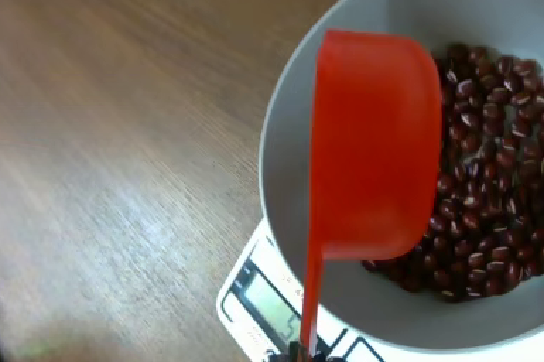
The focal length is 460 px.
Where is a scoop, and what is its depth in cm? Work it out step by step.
Location: (375, 118)
Edges: (309, 192), (433, 200)
Span in the image = sqrt((433 - 309)^2 + (200 - 192)^2) = 124 px
Actual span ≈ 2.8 cm
Distance = focal length * actual span / span in the image = 460 * 2.8 / 124 = 10.4 cm
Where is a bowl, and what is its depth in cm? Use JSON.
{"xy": [520, 6], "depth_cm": 14.2}
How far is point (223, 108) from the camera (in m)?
0.296
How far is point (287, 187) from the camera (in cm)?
17.2
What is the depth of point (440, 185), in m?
0.171
